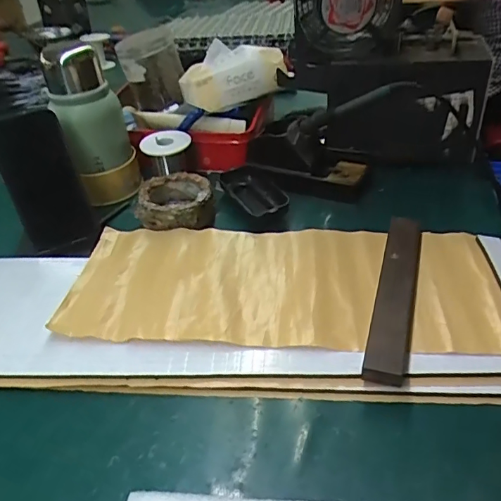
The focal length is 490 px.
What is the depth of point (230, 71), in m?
0.648
